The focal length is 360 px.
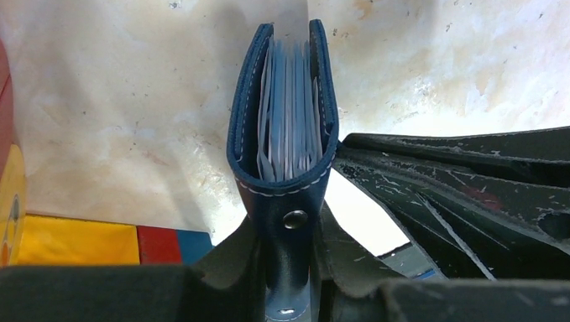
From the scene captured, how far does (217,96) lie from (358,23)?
0.066 meters

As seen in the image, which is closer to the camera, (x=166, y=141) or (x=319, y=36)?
(x=319, y=36)

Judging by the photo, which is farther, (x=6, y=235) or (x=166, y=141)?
(x=166, y=141)

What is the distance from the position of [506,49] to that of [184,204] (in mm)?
190

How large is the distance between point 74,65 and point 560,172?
0.156 metres

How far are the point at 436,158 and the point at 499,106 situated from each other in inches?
5.31

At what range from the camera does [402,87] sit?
18.4cm

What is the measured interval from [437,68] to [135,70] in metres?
0.143

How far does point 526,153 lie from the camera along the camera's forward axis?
0.108 metres

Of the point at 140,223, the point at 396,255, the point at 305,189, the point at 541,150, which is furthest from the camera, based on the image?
the point at 396,255

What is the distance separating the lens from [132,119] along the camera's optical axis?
0.466 feet

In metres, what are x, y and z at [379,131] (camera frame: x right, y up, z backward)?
(0.052, 0.016, -0.198)

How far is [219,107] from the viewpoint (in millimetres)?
153

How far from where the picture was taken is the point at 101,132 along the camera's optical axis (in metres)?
0.141

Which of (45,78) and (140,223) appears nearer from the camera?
(45,78)

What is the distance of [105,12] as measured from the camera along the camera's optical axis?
0.380ft

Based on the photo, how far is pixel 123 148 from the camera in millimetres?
149

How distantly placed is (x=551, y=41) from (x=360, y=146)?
0.151 metres

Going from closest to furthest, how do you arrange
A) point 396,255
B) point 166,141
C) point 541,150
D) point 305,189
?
point 305,189 → point 541,150 → point 166,141 → point 396,255

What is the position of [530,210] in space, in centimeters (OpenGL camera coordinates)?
(6.8, -1.4, -9.8)

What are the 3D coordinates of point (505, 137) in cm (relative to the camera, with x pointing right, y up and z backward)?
(7.1, 0.8, -11.5)

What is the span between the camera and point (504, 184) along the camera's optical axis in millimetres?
106

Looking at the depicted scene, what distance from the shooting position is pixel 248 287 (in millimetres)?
87
